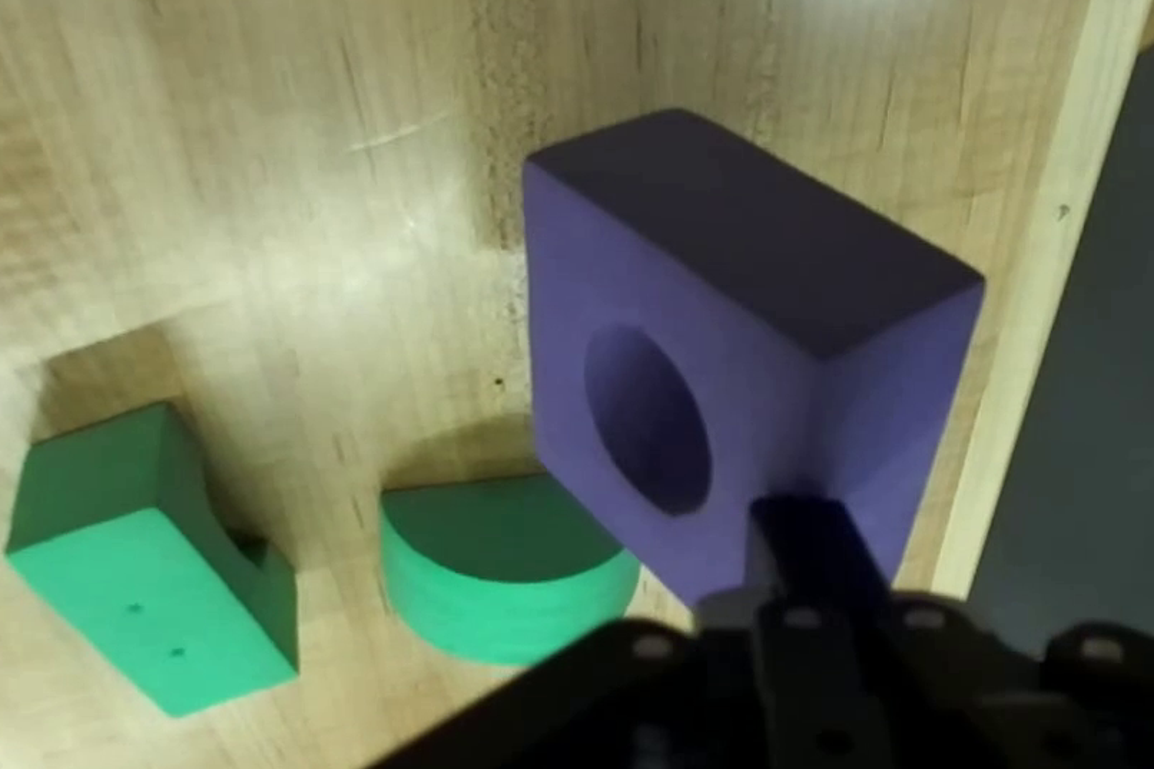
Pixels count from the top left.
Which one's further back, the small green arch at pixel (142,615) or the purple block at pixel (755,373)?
the small green arch
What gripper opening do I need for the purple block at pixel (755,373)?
8.6 centimeters
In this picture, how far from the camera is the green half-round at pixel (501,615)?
28.4 centimeters
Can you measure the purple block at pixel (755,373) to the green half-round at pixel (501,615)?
14.7 centimeters
